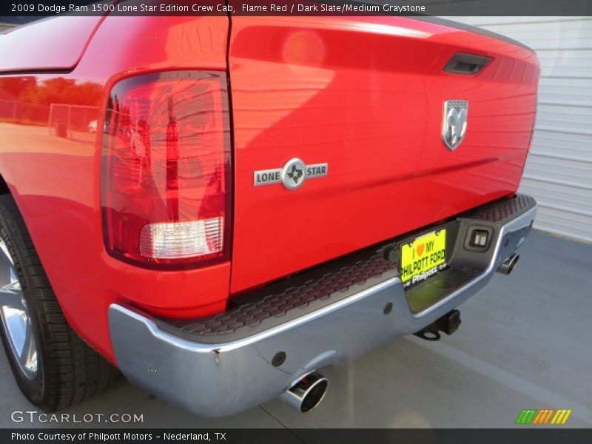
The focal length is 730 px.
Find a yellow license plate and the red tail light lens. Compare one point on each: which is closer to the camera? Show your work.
Yellow license plate: pixel (423, 257), depth ≈ 260.1 cm
Red tail light lens: pixel (168, 170), depth ≈ 179.6 cm
Depths: 179.6 < 260.1
Closer to the camera: red tail light lens
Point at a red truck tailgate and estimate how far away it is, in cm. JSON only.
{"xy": [364, 132], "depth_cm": 211.7}
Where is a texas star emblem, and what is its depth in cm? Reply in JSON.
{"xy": [290, 174], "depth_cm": 193.2}
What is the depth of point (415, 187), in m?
2.42
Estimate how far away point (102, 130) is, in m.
1.82
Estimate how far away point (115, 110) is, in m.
1.80
